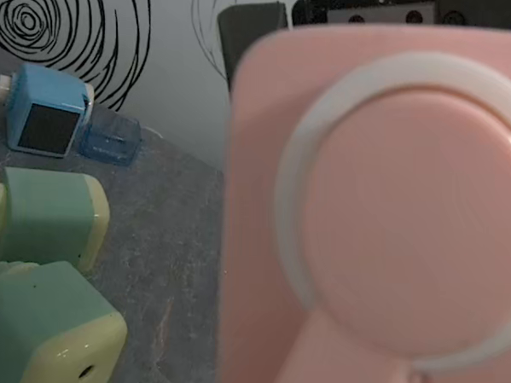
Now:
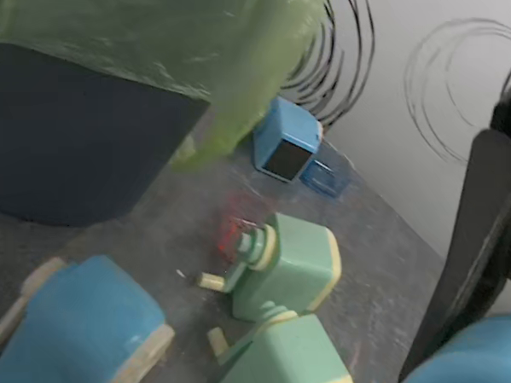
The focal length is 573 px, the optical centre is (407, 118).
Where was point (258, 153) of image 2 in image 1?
[11, 130]
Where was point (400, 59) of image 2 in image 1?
[182, 3]
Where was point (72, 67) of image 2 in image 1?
out of view
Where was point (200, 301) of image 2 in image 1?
out of view
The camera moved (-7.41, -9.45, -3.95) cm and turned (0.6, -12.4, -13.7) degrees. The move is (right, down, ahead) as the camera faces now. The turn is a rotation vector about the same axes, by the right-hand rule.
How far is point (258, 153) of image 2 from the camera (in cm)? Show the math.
Match in image 1: (11, 130)
Lens distortion: small
With the camera's turn undone = (11, 130) rotated by (-0.6, 12.4, 13.7) degrees = (178, 64)
Disparity in y = 64 − 153 = -89 px
Pixels from centre = 64 − 118 = -54 px
Depth = (focal length × move down − pixels from centre × move ahead) / disparity = (573 × (-9.45) − (-54) × (-3.95)) / (-89) = (-5414.85 − 213.3) / (-89) = -5628.15 / (-89) = 63.2 cm
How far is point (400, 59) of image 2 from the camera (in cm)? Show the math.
Match in image 1: (182, 3)
Lens distortion: small, but non-square pixels can throw off triangulation
Depth by eye ≈ 79.6 cm
